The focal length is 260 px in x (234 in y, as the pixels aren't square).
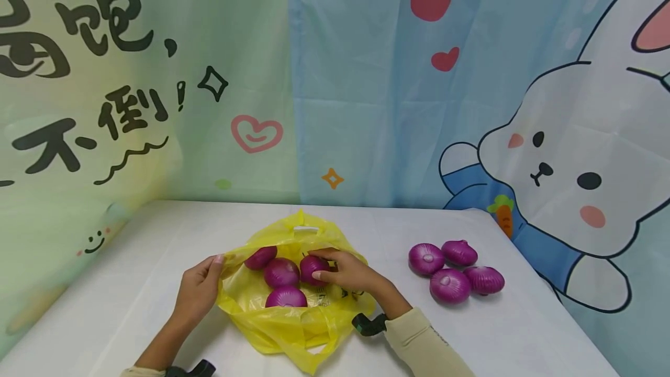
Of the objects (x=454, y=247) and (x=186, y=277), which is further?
(x=454, y=247)

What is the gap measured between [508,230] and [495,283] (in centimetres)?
27.7

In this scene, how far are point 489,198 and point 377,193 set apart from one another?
13.16 inches

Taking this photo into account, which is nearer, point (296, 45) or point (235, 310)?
point (235, 310)

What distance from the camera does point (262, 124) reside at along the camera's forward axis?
62.3 centimetres

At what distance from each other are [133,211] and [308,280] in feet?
1.617

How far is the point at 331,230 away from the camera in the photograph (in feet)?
1.601

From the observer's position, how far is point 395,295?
0.422 metres

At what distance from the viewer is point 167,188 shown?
0.695 m

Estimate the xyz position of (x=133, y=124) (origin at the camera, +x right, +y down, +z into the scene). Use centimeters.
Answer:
(-40.9, -15.1, 54.9)

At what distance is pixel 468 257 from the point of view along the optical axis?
0.574 meters

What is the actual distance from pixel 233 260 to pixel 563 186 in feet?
2.316

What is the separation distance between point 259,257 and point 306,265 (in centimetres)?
10.2

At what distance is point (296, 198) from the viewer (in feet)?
2.552

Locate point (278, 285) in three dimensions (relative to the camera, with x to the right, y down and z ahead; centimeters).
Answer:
(-8.9, 20.4, 48.7)

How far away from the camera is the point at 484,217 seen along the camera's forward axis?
75.4 cm

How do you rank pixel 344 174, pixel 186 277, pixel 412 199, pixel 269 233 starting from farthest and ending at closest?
pixel 412 199 > pixel 344 174 > pixel 269 233 > pixel 186 277

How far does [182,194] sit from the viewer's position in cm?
72.7

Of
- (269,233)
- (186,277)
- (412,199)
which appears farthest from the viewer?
(412,199)

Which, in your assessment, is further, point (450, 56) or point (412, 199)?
point (412, 199)

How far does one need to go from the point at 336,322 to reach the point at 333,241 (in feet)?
0.485

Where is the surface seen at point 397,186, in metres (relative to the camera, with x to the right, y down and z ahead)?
(0.208, -0.006, 0.757)

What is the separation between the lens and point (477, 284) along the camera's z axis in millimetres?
509
